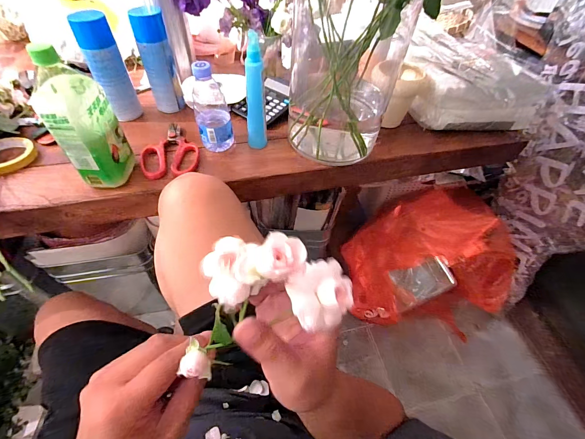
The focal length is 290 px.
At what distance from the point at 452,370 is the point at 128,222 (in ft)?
4.028

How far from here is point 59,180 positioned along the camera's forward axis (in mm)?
527

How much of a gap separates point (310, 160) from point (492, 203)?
3.258 feet

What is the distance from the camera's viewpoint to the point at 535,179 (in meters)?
1.000

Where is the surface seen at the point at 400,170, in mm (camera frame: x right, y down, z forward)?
(239, -109, 637)

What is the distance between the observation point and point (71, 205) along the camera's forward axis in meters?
0.503

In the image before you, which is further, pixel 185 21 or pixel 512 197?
pixel 512 197

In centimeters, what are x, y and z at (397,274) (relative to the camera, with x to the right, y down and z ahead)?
(40.2, 21.0, 110.9)

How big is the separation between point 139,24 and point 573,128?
3.924 ft

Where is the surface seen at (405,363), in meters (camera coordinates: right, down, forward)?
(0.426, 0.541, 1.088)

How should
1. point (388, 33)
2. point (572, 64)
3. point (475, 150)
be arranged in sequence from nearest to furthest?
point (388, 33) → point (475, 150) → point (572, 64)

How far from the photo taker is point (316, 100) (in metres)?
0.563

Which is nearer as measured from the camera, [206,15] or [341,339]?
[206,15]

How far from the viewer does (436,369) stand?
1.087 m

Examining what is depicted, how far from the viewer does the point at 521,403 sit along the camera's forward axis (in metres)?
1.018

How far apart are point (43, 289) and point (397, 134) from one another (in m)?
1.154

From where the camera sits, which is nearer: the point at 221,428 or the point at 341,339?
the point at 221,428

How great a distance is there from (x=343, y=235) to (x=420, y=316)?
1.615 feet

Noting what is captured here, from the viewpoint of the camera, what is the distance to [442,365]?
1.094 m

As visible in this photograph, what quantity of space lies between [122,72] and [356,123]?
0.492 metres

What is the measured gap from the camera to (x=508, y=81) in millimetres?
629

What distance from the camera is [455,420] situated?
100.5 centimetres

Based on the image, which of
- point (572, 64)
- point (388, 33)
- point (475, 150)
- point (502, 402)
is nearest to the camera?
point (388, 33)
